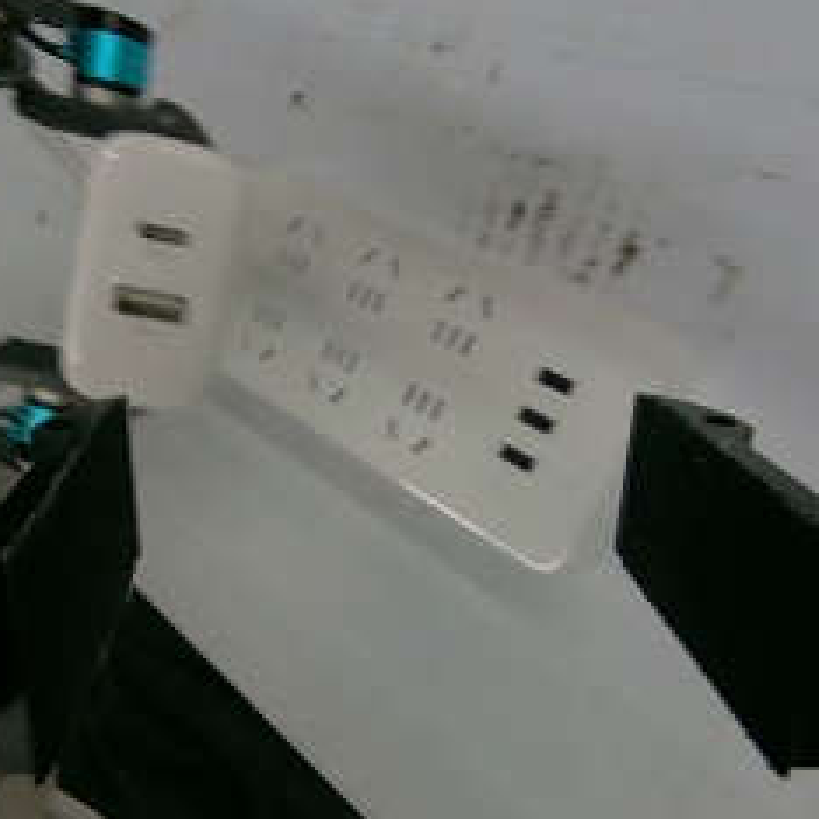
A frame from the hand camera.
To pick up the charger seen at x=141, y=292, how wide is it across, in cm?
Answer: Roughly 2.7 centimetres.
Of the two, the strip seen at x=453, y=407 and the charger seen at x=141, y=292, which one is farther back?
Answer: The strip.
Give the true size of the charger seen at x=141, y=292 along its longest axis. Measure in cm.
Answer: Roughly 4.7 centimetres.
